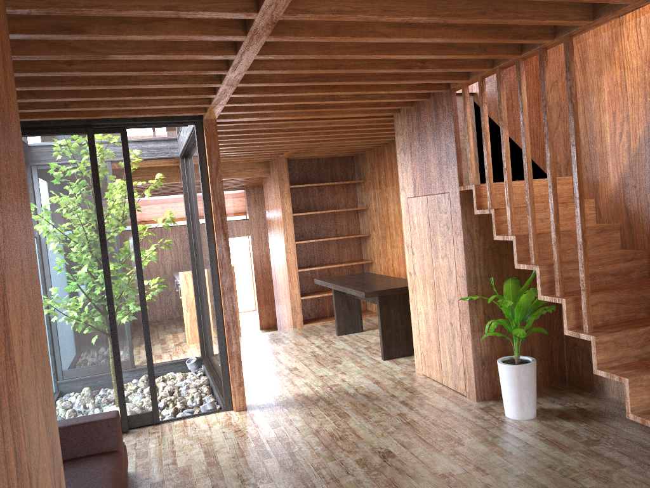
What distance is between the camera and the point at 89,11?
205 cm

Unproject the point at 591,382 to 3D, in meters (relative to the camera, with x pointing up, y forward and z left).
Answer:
(-1.00, 4.17, -1.91)

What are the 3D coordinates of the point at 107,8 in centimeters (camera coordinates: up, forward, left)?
(87, 205, 83)

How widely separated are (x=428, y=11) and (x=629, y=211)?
2.11 m

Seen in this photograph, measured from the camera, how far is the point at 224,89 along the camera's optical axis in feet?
11.2

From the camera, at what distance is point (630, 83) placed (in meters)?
3.58

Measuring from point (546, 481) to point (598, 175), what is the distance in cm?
211

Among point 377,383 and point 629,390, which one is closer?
point 629,390

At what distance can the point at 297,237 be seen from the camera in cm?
800

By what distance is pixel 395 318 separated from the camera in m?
5.56

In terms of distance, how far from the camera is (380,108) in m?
4.57

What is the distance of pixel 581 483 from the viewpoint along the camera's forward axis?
2857mm

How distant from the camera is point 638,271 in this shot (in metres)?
3.58

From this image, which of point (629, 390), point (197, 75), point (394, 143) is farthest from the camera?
point (394, 143)

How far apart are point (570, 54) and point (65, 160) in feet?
11.1

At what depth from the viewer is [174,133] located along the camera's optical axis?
6283mm

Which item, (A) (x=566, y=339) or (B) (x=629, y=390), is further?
(A) (x=566, y=339)

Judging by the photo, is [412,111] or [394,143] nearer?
[412,111]

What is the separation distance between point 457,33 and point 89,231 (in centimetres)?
289

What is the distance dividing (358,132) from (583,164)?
2.47 m

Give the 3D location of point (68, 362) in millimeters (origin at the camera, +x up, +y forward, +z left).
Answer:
(-836, 4088, 1932)

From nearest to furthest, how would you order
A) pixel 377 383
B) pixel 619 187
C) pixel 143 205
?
pixel 619 187, pixel 377 383, pixel 143 205

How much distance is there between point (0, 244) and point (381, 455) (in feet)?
9.78
